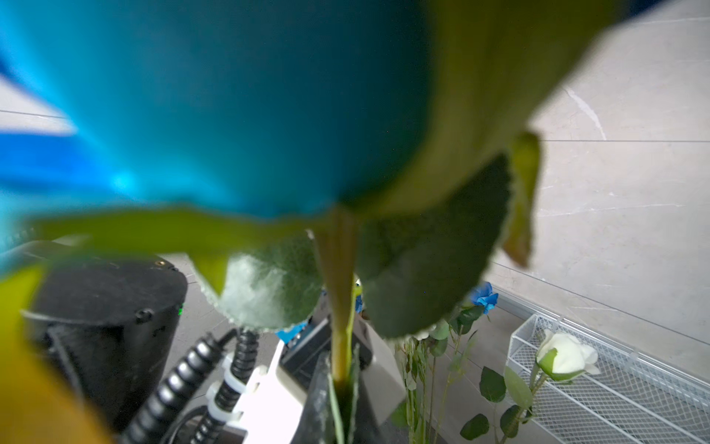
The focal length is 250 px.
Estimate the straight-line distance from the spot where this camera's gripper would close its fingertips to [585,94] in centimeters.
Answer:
59.4

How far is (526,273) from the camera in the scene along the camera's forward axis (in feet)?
1.712

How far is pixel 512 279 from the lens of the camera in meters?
0.543

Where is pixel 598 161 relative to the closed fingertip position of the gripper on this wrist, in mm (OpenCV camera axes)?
(434, -146, 324)

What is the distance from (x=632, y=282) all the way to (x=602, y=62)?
33.8cm

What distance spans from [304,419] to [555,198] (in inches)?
23.21

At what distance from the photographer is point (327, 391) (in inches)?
2.71

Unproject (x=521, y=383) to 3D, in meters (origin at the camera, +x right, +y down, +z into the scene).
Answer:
(0.251, 0.208, 0.344)

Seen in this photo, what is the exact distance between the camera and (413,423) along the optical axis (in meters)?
0.365

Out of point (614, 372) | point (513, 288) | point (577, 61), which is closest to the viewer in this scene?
point (577, 61)

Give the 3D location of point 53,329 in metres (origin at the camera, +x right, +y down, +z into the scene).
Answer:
(-0.103, 0.036, 0.089)

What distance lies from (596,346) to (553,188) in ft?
0.867

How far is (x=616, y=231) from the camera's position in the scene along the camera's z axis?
40.6cm

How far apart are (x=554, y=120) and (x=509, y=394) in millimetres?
452

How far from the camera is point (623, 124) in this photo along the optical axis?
1.288 feet

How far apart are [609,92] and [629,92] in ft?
0.072

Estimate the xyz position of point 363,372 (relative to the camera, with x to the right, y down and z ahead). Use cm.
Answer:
(0.9, 5.8, 10.3)

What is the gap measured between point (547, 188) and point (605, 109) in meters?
0.139

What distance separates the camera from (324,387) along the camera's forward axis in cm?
7.0

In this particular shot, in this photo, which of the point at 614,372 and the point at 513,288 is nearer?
the point at 614,372

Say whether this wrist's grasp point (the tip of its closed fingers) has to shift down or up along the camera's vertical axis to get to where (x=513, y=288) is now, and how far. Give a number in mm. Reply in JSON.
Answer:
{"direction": "down", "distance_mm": 84}

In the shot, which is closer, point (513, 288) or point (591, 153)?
point (591, 153)

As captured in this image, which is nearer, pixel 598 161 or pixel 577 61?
pixel 577 61

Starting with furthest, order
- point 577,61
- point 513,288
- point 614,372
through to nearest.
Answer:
point 513,288 → point 614,372 → point 577,61

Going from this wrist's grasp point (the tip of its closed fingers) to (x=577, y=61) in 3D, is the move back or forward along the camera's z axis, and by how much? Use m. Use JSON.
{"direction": "back", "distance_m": 0.042}

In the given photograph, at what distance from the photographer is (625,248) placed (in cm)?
40.0

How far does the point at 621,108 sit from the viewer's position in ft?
1.291
